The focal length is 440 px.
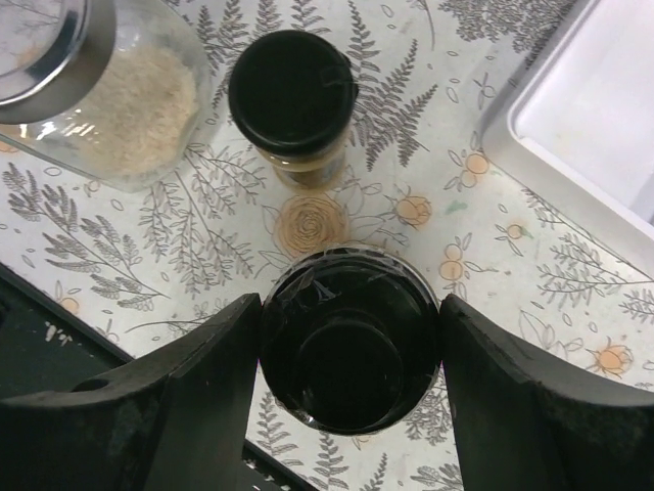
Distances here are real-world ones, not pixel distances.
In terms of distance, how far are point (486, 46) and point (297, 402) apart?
0.724 ft

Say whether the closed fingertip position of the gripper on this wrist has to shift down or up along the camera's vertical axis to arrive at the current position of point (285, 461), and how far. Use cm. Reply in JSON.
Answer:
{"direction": "down", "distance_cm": 9.7}

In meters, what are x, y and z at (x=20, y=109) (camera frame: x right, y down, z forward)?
(-0.098, -0.044, 0.147)

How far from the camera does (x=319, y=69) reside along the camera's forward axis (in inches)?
5.51

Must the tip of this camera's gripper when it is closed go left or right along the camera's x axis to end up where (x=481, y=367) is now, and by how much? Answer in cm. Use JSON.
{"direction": "right", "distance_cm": 2.7}

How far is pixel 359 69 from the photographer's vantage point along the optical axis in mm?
246

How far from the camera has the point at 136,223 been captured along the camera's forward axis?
0.807ft

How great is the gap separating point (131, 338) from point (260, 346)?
138 millimetres

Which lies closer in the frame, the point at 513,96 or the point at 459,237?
the point at 513,96

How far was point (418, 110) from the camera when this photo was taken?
0.244 m

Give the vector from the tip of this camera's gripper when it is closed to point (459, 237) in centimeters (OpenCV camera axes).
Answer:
(6.5, -2.4, 9.2)

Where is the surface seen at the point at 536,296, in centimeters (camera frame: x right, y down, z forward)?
(11.7, 2.8, 23.8)

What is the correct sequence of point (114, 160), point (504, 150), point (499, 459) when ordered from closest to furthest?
point (499, 459) → point (114, 160) → point (504, 150)

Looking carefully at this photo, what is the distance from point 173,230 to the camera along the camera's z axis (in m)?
0.245

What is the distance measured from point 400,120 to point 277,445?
190mm

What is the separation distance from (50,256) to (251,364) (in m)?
0.174

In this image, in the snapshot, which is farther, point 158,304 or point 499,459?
point 158,304

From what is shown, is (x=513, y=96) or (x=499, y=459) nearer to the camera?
(x=499, y=459)

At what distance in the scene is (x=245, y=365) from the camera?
12.7 centimetres

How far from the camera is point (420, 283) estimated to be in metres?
0.137

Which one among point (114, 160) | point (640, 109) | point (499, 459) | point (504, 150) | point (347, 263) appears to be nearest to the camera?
point (499, 459)

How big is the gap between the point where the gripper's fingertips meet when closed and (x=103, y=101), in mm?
116

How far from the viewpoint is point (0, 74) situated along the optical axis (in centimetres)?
14.5

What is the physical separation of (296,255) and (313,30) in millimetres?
125

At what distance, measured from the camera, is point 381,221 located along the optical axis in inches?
9.54

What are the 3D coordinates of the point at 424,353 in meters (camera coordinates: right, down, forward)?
(0.029, 0.032, 0.127)
